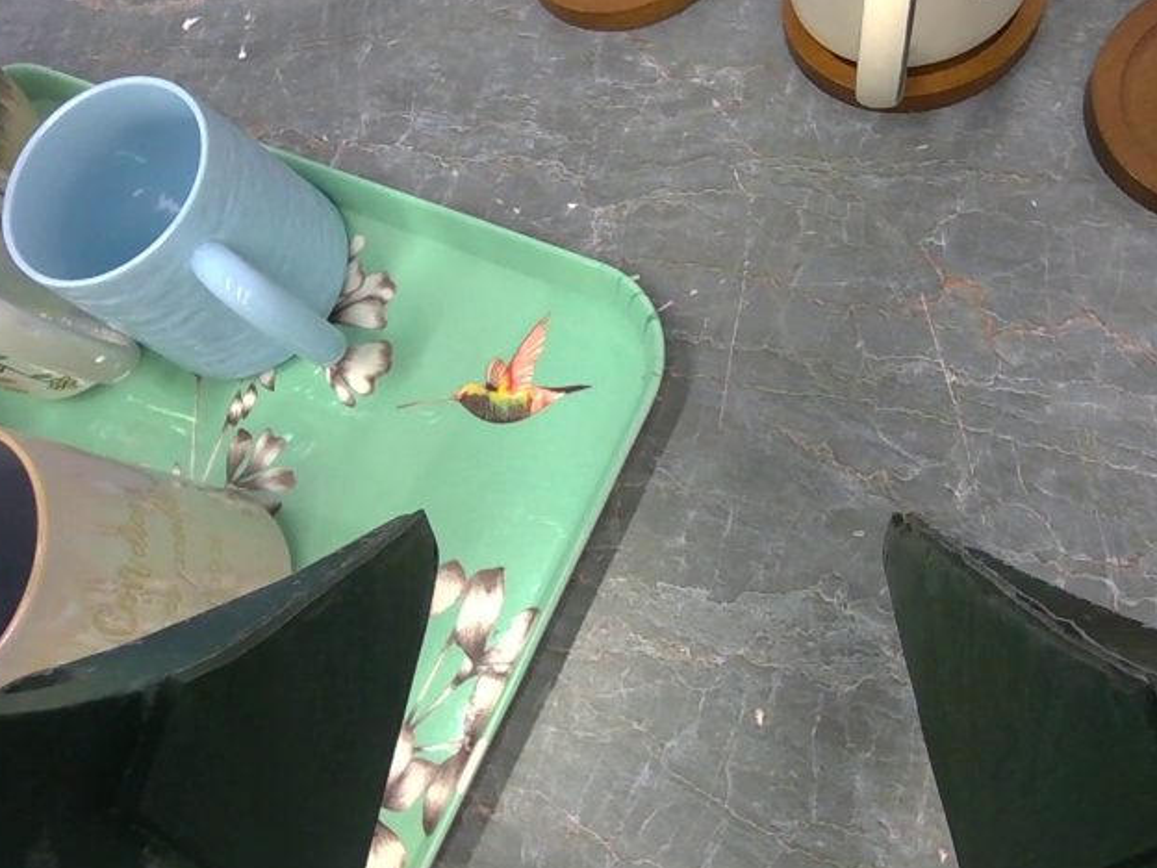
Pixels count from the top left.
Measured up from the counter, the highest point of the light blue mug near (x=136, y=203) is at 9.1 cm.
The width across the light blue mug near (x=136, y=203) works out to 9.0 cm.
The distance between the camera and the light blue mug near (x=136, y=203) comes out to 34.9 cm.
